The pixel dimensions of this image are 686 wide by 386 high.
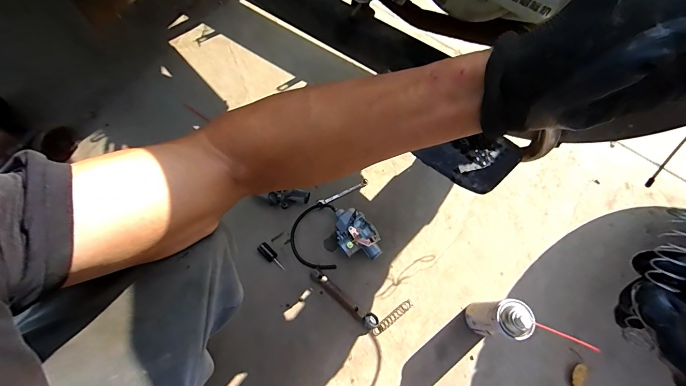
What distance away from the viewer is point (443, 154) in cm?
43.8

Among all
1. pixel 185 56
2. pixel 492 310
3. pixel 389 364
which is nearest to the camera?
pixel 492 310

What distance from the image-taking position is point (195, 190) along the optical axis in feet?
0.87

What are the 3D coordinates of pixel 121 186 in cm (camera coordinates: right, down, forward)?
(-15.5, -0.5, 22.9)

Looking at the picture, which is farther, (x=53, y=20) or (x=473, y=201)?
(x=53, y=20)

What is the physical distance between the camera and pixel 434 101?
22.4cm

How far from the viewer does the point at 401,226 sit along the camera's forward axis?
75.6 cm

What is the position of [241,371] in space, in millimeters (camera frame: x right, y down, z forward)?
(-202, 354, 650)

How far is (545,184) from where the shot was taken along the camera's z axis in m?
0.80

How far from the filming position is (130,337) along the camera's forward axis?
0.981 ft

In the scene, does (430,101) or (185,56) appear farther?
(185,56)

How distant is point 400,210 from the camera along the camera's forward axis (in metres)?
0.77

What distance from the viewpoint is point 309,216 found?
0.76m

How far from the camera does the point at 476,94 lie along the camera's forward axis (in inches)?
8.29

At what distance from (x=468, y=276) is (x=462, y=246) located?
0.07 meters

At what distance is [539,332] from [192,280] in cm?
69.7

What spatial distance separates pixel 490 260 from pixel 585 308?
0.23 m

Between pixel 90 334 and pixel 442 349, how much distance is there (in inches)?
23.69

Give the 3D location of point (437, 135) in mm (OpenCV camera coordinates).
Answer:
(71, -43, 246)

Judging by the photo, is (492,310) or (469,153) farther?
(492,310)

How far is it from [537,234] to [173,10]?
46.35 inches

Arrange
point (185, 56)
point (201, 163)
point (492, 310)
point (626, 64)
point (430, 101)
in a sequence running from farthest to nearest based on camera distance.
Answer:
point (185, 56) → point (492, 310) → point (201, 163) → point (430, 101) → point (626, 64)

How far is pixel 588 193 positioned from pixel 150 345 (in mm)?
930
